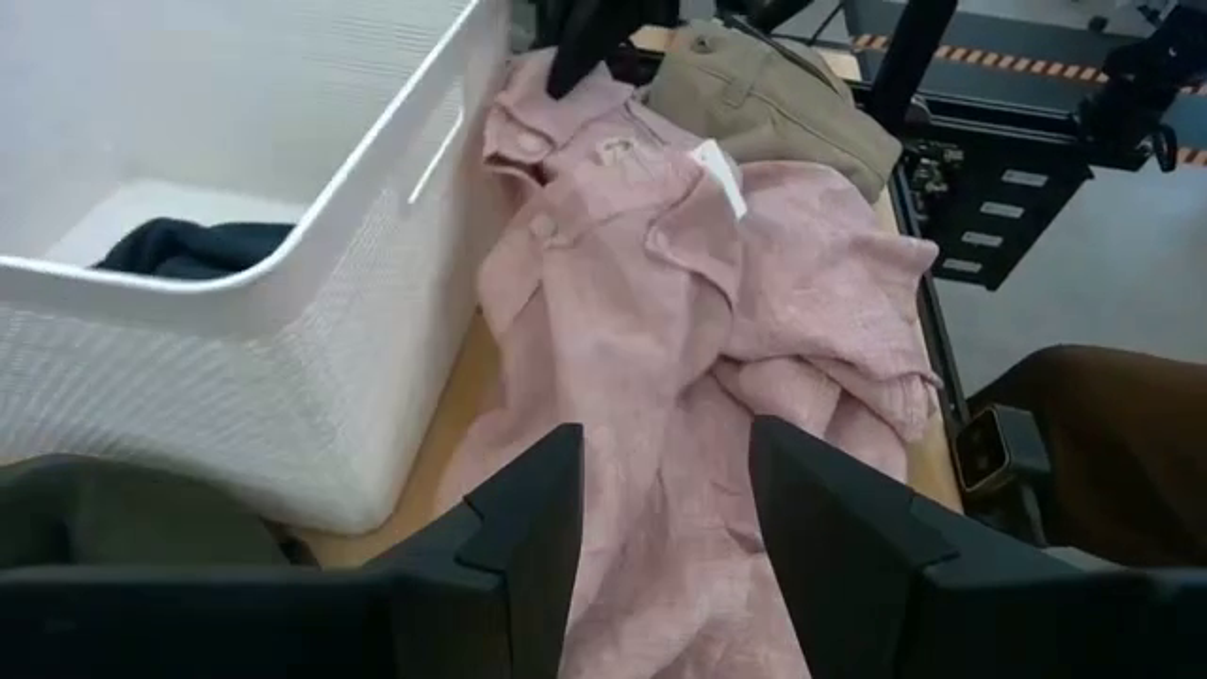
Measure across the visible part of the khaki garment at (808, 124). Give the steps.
Physical span ~ 21.8 cm
Edges: (671, 45), (888, 171)
Apparent span = sqrt((888 - 671)**2 + (171 - 45)**2) = 251 px
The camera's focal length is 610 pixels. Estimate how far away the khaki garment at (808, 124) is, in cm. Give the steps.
Distance from the camera = focal length * physical span / apparent span = 610 * 21.8 / 251 = 53.0 cm
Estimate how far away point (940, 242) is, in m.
0.749
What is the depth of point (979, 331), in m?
1.530
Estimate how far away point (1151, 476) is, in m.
0.614
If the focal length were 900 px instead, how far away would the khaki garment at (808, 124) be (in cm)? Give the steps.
Distance from the camera = focal length * physical span / apparent span = 900 * 21.8 / 251 = 78.2 cm
